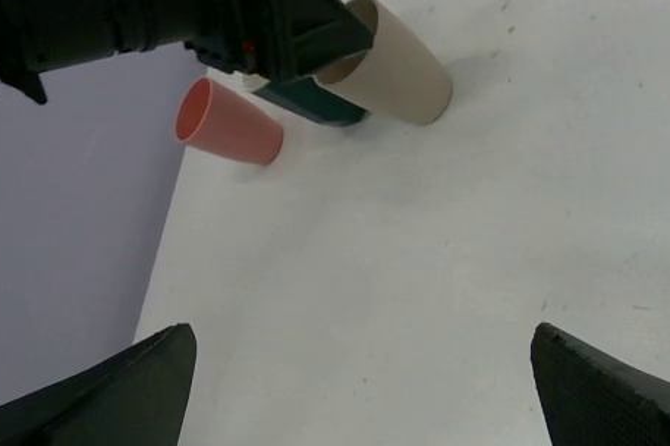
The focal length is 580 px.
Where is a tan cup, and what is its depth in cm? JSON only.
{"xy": [398, 78], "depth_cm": 44.6}
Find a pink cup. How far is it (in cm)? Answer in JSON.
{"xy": [217, 122], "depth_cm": 61.2}
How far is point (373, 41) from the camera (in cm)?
37.8
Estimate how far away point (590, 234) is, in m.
0.374
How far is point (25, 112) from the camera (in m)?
0.767
